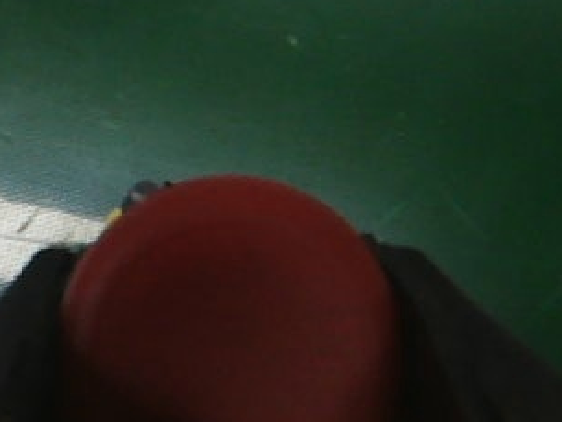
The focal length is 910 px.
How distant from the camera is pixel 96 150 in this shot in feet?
0.588

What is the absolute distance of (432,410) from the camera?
0.077m

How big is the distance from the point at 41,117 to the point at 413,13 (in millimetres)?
80

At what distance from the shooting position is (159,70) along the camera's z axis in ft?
0.597

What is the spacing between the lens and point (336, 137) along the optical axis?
186 mm

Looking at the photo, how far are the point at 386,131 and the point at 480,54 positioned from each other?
0.086 ft

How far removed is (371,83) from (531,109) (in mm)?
34

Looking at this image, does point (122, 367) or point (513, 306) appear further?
point (513, 306)

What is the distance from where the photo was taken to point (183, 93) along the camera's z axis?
0.598ft

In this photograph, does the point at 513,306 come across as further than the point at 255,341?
Yes

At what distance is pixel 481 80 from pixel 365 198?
0.035 metres

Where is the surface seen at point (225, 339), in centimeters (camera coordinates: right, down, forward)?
(-0.6, 1.3, 9.5)

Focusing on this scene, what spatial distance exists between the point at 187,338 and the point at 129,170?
91 millimetres

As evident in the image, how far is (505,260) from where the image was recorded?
18.8 centimetres

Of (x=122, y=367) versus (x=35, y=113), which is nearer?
(x=122, y=367)

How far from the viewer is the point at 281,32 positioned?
186 millimetres

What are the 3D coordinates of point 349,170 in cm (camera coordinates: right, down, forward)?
(1.4, -0.8, 18.5)

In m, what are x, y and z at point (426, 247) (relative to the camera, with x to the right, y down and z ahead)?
(0.029, 0.007, 0.186)

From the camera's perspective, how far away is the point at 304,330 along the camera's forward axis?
95 mm

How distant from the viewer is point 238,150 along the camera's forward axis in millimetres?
183
